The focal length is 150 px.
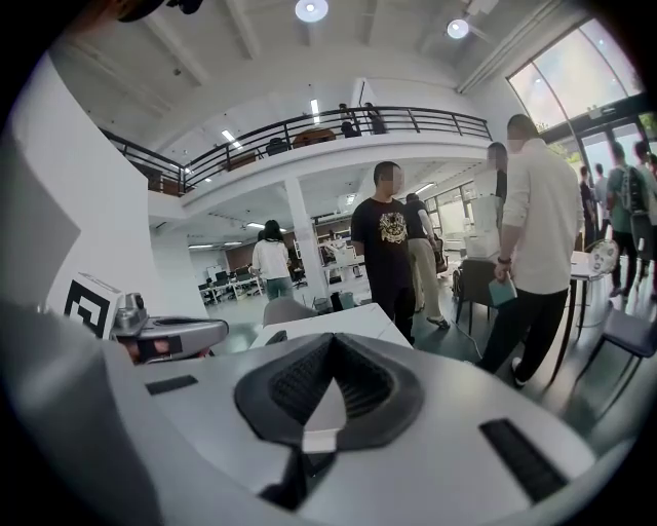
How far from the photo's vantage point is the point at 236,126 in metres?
3.945

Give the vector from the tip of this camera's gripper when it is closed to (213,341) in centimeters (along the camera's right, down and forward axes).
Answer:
(-13.0, 4.5, 3.4)

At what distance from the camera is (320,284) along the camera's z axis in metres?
2.640

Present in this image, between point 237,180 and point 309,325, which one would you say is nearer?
point 309,325

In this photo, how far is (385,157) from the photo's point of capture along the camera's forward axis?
91.77 inches

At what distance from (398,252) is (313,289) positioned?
74.81 inches

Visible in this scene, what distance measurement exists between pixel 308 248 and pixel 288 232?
3999 mm

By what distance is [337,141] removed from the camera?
2.241 meters

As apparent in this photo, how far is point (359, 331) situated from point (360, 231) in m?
0.678

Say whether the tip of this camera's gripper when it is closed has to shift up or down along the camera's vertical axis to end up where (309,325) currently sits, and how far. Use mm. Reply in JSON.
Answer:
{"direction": "down", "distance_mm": 315}

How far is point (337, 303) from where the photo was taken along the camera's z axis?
8.262ft

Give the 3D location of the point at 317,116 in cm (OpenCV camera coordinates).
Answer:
(-25.6, -282.4, 243.9)

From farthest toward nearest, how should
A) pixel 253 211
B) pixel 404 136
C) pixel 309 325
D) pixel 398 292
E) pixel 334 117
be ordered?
pixel 253 211, pixel 334 117, pixel 404 136, pixel 398 292, pixel 309 325

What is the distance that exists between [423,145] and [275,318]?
356.5 cm

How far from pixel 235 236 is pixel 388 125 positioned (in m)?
6.164

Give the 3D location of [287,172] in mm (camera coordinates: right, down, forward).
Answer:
(-733, -1477, 2408)

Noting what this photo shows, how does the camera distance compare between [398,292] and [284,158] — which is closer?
[398,292]

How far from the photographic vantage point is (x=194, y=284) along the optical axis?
139.74 inches

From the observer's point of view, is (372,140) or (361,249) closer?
(361,249)

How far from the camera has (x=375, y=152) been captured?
7.616 ft

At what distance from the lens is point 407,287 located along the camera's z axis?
3.466ft

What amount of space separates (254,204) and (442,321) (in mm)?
4566

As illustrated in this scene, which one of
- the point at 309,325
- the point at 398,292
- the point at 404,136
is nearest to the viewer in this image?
the point at 309,325

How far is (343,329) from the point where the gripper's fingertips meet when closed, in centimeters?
65.2

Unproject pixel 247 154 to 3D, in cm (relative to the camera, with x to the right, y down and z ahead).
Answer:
(-171.1, -213.8, 262.0)

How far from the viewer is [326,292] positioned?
2.791 m

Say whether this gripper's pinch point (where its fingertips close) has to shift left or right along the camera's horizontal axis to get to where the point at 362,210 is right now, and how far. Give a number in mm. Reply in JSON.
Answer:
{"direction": "right", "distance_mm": 237}
